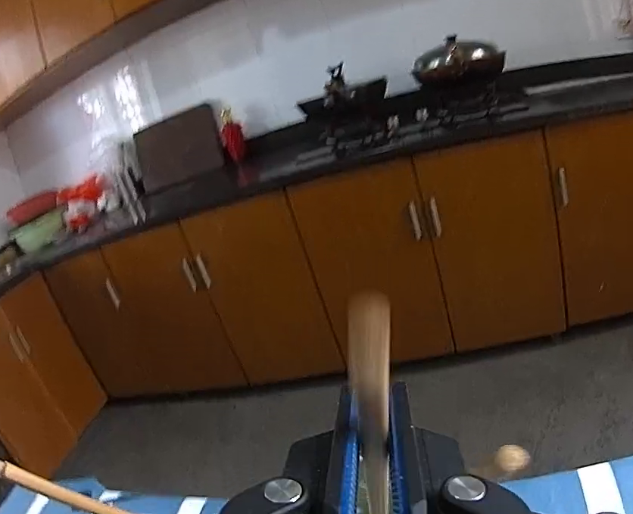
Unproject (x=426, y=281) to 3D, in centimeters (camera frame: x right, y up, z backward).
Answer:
(34.1, -7.4, -142.5)

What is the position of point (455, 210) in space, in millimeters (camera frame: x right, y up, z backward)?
(402, 140, -1318)

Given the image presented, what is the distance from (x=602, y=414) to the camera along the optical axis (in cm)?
108.1

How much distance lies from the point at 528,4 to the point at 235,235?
1411 mm

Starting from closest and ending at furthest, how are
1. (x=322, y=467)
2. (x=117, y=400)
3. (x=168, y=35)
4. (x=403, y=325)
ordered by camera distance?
(x=322, y=467) → (x=403, y=325) → (x=168, y=35) → (x=117, y=400)

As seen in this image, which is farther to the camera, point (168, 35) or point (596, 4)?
point (168, 35)

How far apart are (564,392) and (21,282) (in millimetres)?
2050

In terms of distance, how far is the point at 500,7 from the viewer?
1537 millimetres

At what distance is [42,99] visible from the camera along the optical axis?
2.082 m

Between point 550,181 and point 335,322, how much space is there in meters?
0.824

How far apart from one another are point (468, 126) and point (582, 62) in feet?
2.610

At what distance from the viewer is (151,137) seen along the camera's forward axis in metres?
2.002

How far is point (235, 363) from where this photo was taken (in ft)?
5.657

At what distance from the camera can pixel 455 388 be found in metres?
1.432

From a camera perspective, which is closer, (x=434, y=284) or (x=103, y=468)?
(x=434, y=284)

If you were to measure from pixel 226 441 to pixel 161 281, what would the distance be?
615 millimetres

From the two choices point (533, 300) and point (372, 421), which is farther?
point (533, 300)

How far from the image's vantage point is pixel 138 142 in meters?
2.024

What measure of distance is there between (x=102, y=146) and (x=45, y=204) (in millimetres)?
423

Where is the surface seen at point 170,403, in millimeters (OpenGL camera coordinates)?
(-647, -622, -1900)

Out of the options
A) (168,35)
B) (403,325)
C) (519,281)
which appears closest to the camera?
(519,281)

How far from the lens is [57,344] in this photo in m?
1.781

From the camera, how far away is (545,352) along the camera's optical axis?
142.4 cm
